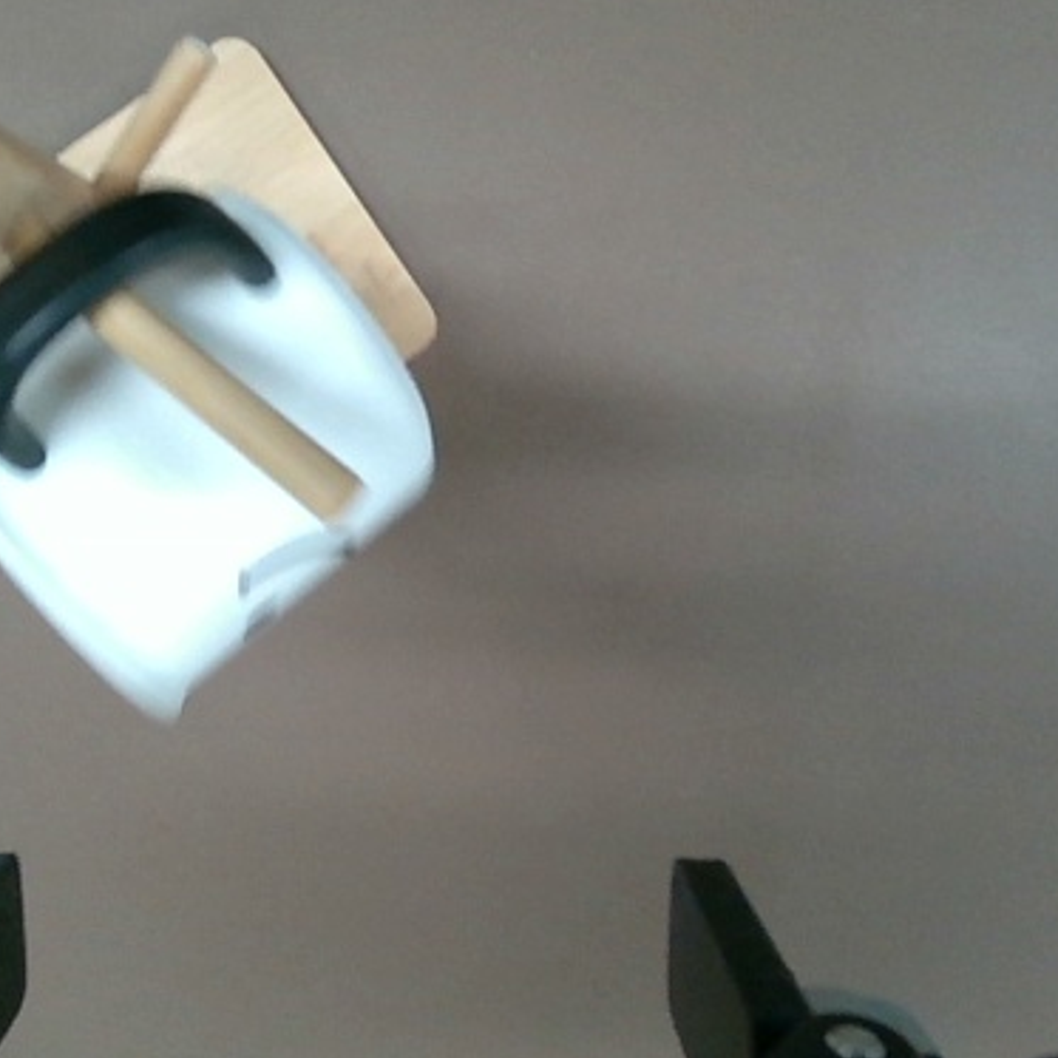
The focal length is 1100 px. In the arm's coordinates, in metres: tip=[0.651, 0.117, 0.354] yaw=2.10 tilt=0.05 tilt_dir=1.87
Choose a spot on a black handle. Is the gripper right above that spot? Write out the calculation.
Black handle: pixel (140, 234)
Spot straight below the gripper: (363, 561)
Offset right in the picture ~ -0.033 m
Offset up in the picture ~ 0.106 m
Picture right, in the arm's axes = (cos(yaw), sin(yaw)) = (cos(2.10), sin(2.10)) = (-0.505, 0.863)
Picture up, in the arm's axes = (-sin(yaw), cos(yaw)) = (-0.863, -0.505)
Move = offset right * picture right + offset up * picture up = -0.033 * (-0.505, 0.863) + 0.106 * (-0.863, -0.505) = (-0.075, -0.082) m
Goal = tip + move = (0.651, 0.117) + (-0.075, -0.082) = (0.576, 0.035) m
Length of the move = sqrt((-0.075)**2 + (-0.082)**2) = 0.111 m
Lined up (within 0.02 m)? 0.111 >= 0.02, so no
